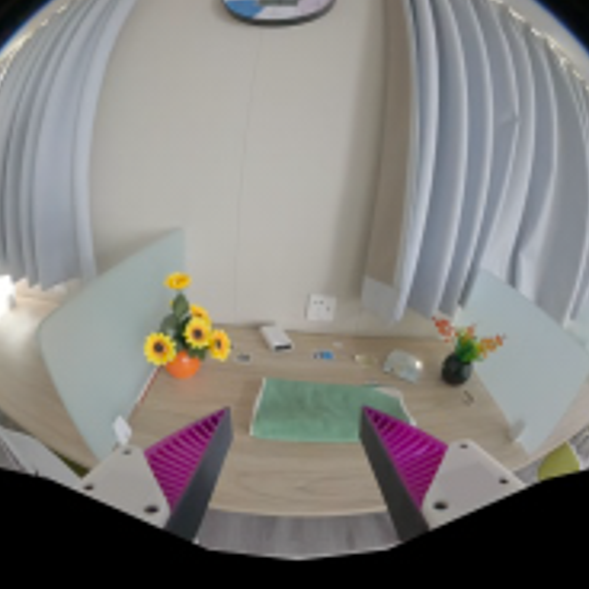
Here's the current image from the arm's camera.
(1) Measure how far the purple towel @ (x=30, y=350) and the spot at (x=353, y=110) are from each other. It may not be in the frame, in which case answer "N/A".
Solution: N/A
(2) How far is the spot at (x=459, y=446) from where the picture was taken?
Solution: Roughly 0.09 m from the viewpoint.
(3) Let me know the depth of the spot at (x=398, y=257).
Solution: Roughly 0.69 m.
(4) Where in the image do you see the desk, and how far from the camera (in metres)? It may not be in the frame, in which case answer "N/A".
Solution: (x=292, y=363), 0.78 m
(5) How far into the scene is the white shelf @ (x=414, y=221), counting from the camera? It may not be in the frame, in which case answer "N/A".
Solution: N/A
